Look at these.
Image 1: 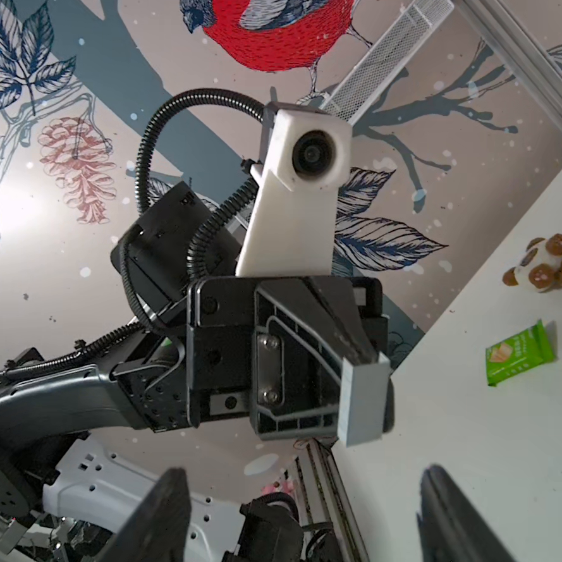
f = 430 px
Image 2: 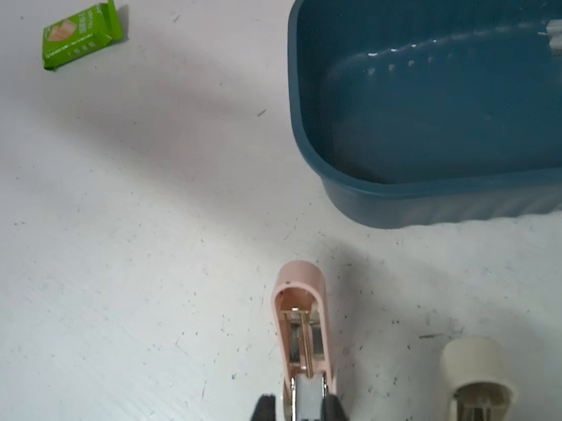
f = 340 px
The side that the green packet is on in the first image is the right.
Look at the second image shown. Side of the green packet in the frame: left.
